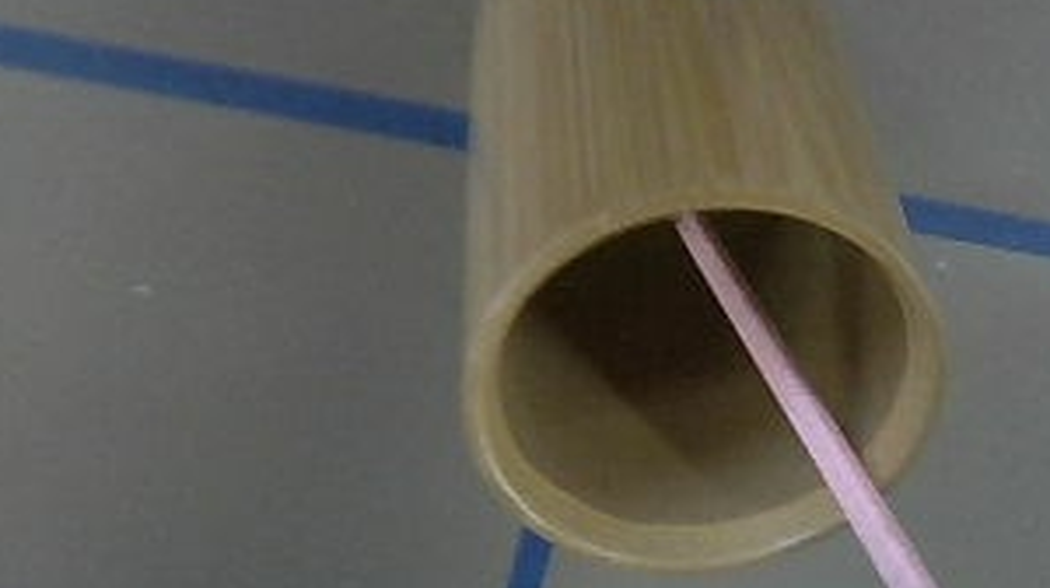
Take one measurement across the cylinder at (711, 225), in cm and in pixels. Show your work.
True size ≈ 7.4 cm
Opposite edges: (470, 225), (904, 225)
Size in pixels = 904 - 470 = 434 px
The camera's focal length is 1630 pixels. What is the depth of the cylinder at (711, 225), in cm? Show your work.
Distance from the camera = focal length · true size / size in pixels = 1630 · 7.4 / 434 = 27.8 cm
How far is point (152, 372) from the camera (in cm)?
41.3
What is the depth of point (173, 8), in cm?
35.0
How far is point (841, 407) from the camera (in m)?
0.303
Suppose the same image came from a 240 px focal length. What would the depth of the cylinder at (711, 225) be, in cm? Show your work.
Distance from the camera = focal length · true size / size in pixels = 240 · 7.4 / 434 = 4.1 cm
